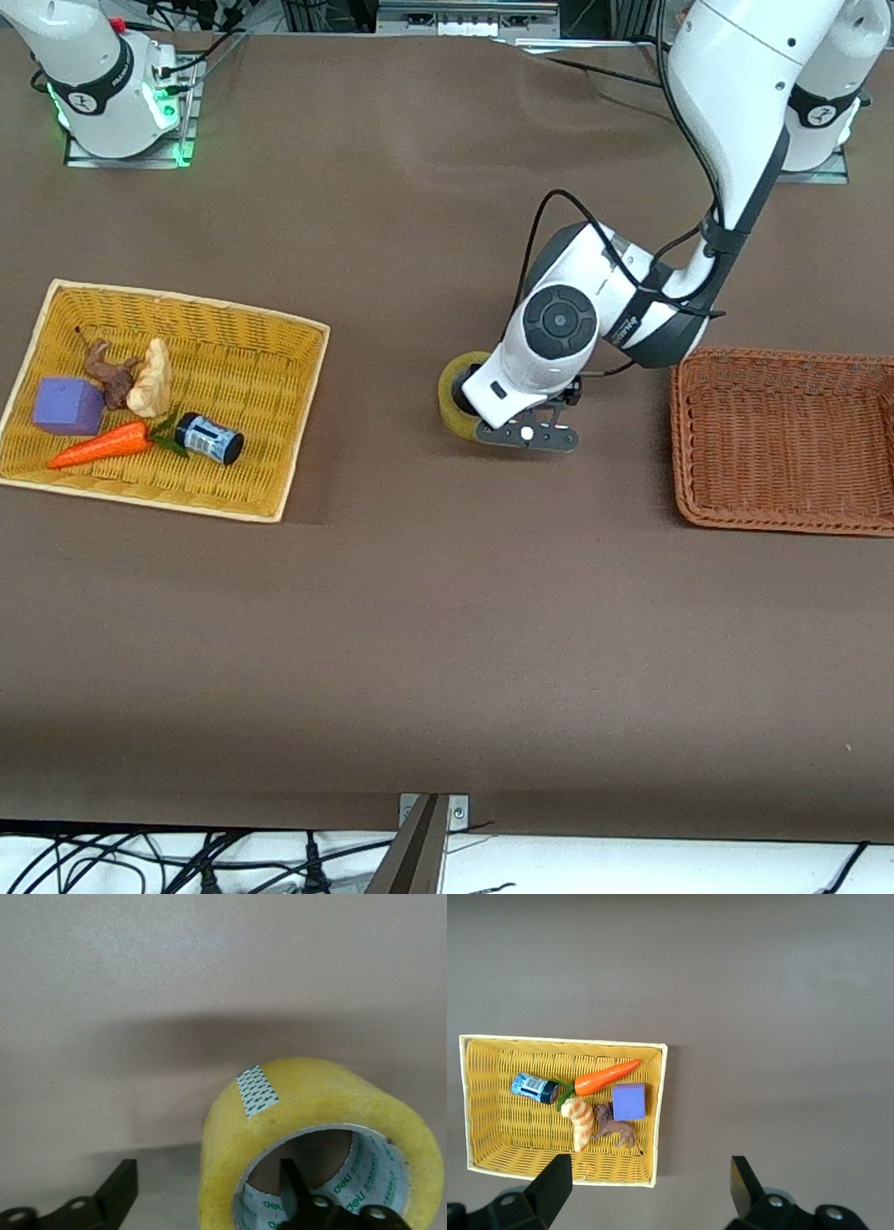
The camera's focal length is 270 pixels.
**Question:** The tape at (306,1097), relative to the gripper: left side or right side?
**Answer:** right

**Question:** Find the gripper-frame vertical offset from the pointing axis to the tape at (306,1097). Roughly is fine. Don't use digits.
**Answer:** five centimetres up

